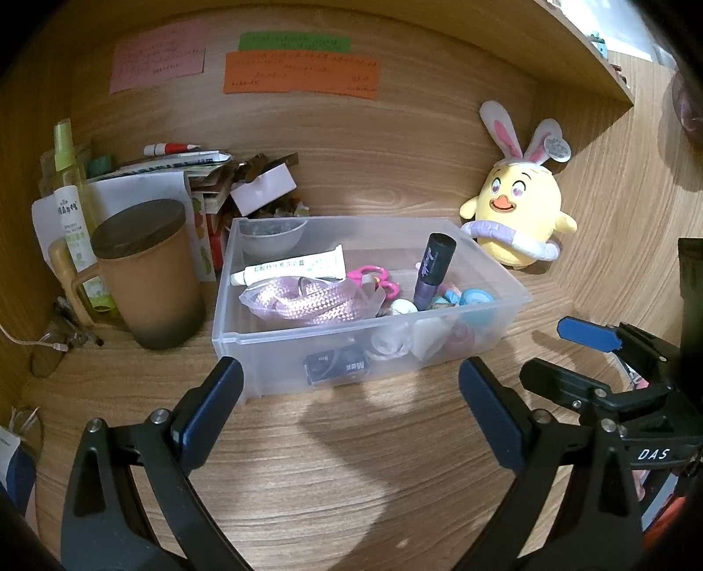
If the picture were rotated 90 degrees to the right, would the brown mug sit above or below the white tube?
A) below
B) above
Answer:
B)
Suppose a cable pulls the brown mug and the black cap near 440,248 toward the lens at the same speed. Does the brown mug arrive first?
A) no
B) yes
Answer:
B)
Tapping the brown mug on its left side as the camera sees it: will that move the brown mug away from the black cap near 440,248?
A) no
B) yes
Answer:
A)
